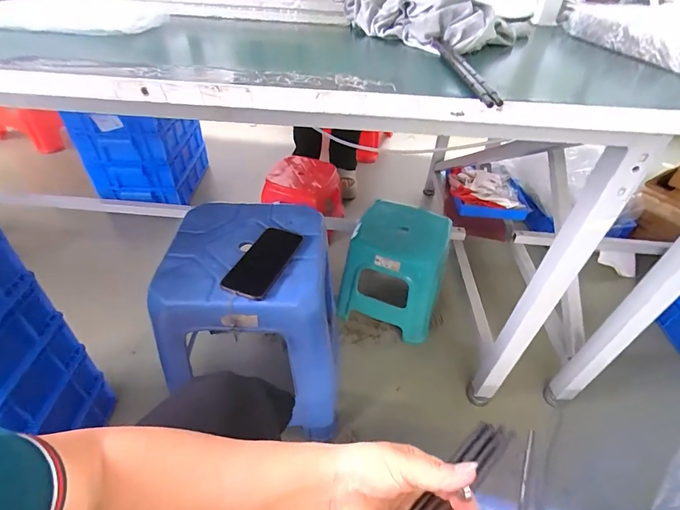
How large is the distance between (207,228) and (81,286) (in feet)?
3.317

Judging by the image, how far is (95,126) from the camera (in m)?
1.196

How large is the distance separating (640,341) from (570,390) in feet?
0.762

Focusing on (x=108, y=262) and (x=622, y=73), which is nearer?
(x=622, y=73)

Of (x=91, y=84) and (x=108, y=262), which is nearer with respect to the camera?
(x=91, y=84)

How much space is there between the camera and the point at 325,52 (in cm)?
60.2

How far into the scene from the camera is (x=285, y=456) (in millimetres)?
320

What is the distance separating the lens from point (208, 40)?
2.062 ft

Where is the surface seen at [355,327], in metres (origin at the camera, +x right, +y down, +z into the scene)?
(0.045, 0.209, 1.045)

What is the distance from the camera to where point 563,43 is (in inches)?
23.04

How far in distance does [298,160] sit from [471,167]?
611 millimetres

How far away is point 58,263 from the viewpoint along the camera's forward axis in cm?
136.3

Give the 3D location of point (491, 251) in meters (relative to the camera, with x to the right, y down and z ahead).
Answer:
(0.474, -0.012, 1.138)

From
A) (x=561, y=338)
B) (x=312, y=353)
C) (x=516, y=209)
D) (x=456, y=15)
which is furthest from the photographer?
(x=516, y=209)

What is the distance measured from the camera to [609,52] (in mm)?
496

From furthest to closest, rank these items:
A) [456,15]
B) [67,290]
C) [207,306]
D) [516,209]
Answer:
[67,290], [516,209], [207,306], [456,15]

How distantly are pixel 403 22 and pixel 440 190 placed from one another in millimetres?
1063

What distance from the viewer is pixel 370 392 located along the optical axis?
897 mm

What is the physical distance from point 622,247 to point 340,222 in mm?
952

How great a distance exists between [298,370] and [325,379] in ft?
0.174

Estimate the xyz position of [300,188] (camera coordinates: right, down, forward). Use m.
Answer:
(-0.131, -0.221, 1.205)

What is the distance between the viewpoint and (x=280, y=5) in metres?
0.574

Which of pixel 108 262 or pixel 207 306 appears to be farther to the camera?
pixel 108 262
